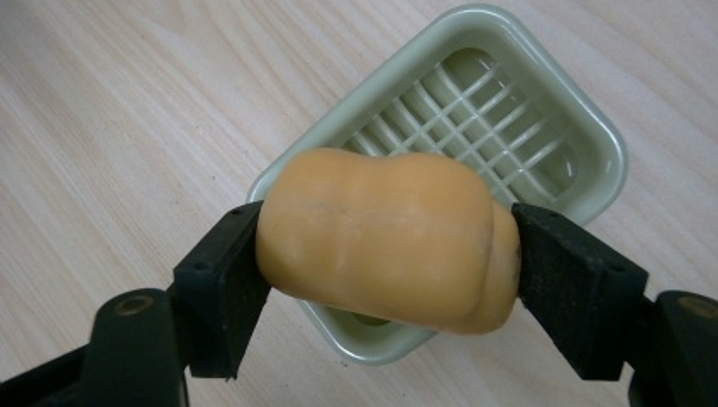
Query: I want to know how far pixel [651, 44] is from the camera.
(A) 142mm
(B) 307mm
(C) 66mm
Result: A
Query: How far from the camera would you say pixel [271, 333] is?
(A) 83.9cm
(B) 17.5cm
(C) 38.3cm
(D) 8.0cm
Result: B
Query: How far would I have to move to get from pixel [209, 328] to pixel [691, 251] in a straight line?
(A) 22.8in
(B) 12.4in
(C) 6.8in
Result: C
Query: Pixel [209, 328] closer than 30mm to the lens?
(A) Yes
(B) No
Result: B
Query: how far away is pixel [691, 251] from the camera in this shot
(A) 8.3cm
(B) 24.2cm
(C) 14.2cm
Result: C
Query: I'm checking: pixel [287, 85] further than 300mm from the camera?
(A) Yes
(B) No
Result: B
